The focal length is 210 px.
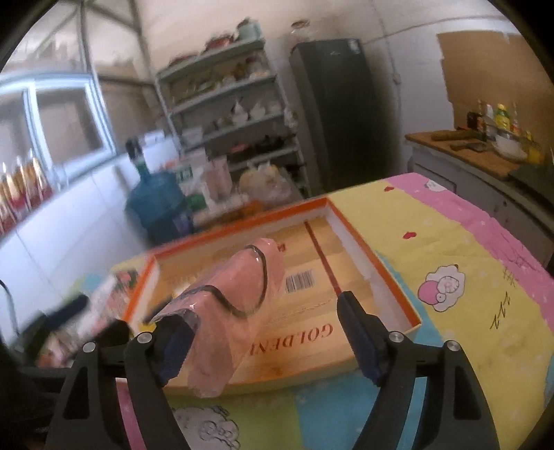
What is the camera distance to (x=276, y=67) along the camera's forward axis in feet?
5.126

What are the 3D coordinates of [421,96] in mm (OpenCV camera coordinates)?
(1080, -1020, 1014)

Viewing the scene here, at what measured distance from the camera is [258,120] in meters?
1.588

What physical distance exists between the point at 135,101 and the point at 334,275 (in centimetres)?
200.2

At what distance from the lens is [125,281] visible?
24.1 cm

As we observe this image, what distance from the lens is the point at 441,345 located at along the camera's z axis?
11.5 cm

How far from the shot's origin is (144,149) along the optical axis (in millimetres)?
1085

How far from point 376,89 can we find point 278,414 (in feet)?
7.294

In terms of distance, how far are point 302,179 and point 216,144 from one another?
0.906 m

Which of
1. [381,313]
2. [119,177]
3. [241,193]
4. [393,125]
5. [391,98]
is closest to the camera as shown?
[381,313]

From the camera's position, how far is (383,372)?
2.23 inches

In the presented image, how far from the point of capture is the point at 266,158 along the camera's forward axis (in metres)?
1.799

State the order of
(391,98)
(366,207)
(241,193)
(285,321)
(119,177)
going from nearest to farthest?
(285,321) → (366,207) → (119,177) → (241,193) → (391,98)

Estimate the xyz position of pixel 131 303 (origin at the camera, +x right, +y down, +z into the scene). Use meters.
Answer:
(-0.189, 0.089, 0.230)

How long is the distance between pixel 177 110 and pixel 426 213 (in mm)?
1871

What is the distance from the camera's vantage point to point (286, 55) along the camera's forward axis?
1.505 m

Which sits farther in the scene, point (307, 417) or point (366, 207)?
point (366, 207)

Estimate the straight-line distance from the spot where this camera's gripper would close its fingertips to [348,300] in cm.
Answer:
4.9

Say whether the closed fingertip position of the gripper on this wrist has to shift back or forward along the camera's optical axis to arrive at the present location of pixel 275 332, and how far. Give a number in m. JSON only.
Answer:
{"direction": "forward", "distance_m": 0.053}

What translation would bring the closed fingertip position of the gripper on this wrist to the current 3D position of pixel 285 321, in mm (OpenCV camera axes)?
(10, 43, 60)

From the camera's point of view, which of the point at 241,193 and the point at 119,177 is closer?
the point at 119,177

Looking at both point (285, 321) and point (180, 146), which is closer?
point (285, 321)

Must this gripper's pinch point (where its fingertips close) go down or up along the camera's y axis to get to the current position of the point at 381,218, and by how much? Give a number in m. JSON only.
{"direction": "up", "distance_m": 0.063}

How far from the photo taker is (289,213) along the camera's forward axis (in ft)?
1.018

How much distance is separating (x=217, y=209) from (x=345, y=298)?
0.904 meters

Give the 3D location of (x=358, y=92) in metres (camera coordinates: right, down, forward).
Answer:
(0.687, -1.154, 1.317)

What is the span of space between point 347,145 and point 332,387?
70.50 inches
